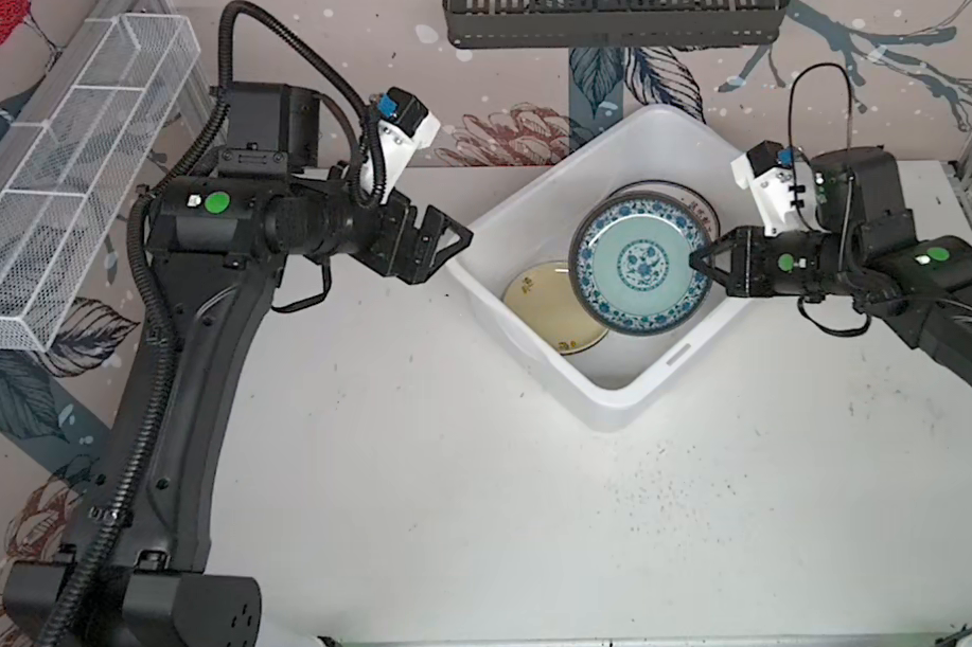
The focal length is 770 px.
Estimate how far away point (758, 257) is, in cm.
70.6
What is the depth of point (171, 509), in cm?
41.8
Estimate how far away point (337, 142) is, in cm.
123.8
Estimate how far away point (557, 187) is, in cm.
103.7
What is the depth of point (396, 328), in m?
1.036
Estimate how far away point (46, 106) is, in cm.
80.7
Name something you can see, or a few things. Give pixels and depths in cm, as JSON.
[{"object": "white wire mesh basket", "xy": [24, 268], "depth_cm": 72.5}]
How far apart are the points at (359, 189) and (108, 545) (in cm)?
31.8
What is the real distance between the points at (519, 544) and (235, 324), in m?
0.463
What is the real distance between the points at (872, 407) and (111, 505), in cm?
85.5
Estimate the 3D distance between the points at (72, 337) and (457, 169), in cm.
59.2
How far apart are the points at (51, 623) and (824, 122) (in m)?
1.138
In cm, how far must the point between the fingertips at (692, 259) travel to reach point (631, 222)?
7.5
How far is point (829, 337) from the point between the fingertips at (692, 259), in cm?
16.4
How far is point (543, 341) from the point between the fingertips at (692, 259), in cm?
19.6
